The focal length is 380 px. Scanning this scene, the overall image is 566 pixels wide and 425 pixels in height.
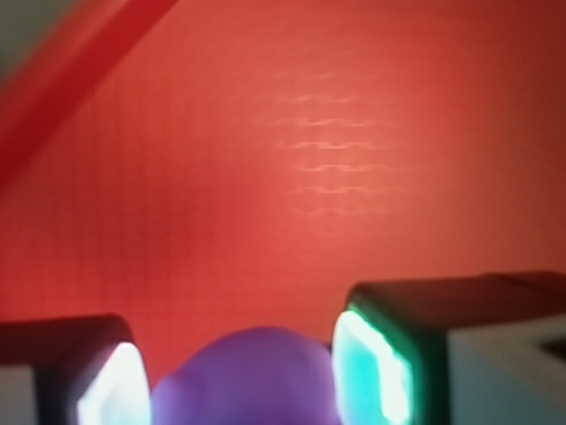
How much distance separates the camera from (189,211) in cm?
13.4

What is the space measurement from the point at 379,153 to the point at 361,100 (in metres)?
0.020

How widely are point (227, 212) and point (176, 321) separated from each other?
1.83 inches

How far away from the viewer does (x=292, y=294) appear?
0.148 m

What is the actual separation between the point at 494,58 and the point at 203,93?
0.352 ft

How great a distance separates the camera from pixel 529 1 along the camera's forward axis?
13.9cm

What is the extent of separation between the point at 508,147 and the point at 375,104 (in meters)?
0.057

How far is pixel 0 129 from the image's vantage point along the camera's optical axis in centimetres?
10.7

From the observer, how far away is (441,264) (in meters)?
0.156

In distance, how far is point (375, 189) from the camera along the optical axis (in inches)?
5.71

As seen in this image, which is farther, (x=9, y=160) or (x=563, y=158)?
(x=563, y=158)

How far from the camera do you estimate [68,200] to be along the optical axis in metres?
0.124

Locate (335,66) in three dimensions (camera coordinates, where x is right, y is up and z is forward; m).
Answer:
(0.018, 0.050, 0.133)

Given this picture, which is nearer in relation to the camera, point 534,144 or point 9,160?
point 9,160

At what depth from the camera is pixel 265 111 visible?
13.1cm

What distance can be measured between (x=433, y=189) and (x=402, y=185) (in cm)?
1.3

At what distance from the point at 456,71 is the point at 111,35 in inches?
4.72

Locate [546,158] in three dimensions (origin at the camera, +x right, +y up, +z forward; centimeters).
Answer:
(10.5, 2.2, 15.5)

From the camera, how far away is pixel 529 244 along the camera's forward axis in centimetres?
16.2

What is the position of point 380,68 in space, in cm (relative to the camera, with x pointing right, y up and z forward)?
(3.4, 5.0, 13.6)
